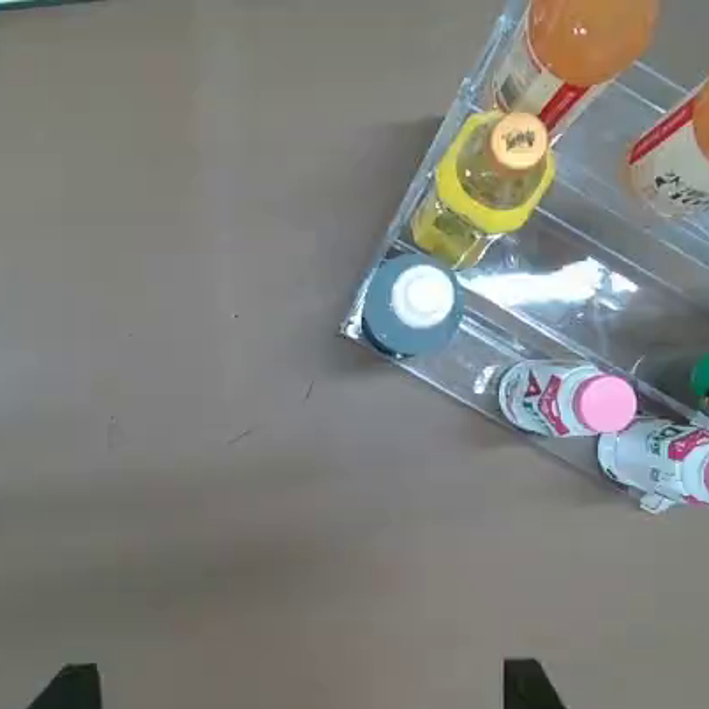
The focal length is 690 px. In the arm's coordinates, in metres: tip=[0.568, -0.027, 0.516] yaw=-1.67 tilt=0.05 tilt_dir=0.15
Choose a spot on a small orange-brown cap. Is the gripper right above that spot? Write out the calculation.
Small orange-brown cap: pixel (517, 140)
Where the gripper would land: (346, 448)
Gap right in the image ≈ 0.092 m
Gap up in the image ≈ 0.183 m
Image right, in the arm's axes = (cos(yaw), sin(yaw)) = (cos(-1.67), sin(-1.67)) = (-0.099, -0.995)
Image up, in the arm's axes = (-sin(yaw), cos(yaw)) = (0.995, -0.099)
Move = gap right × image right + gap up × image up = 0.092 × (-0.099, -0.995) + 0.183 × (0.995, -0.099) = (0.173, -0.110) m
Goal = tip + move = (0.568, -0.027) + (0.173, -0.110) = (0.741, -0.137) m
Distance to move = √(0.173² + (-0.110)²) = 0.205 m
Lined up (within 0.02 m)? 0.205 ≥ 0.02, so no
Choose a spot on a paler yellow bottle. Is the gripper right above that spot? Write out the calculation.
Paler yellow bottle: pixel (494, 171)
Where the gripper would land: (346, 448)
Gap right in the image ≈ 0.083 m
Gap up in the image ≈ 0.171 m
Image right, in the arm's axes = (cos(yaw), sin(yaw)) = (cos(-1.67), sin(-1.67)) = (-0.099, -0.995)
Image up, in the arm's axes = (-sin(yaw), cos(yaw)) = (0.995, -0.099)
Move = gap right × image right + gap up × image up = 0.083 × (-0.099, -0.995) + 0.171 × (0.995, -0.099) = (0.162, -0.100) m
Goal = tip + move = (0.568, -0.027) + (0.162, -0.100) = (0.730, -0.127) m
Distance to move = √(0.162² + (-0.100)²) = 0.190 m
Lined up (within 0.02 m)? 0.190 ≥ 0.02, so no
